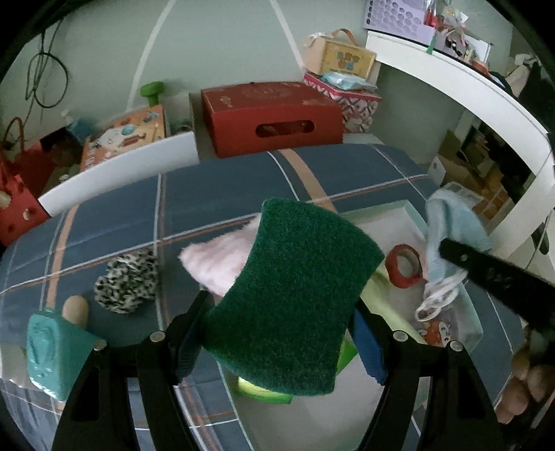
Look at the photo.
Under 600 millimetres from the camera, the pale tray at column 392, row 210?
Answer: yes
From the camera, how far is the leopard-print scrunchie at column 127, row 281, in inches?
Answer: I'd estimate 6.5 inches.
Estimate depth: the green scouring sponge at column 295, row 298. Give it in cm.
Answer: The depth is 9.5 centimetres.
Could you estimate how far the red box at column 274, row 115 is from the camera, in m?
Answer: About 0.415 metres from the camera.
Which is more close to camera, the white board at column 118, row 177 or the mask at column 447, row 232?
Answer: Should be the mask.
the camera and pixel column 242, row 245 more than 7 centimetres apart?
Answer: yes
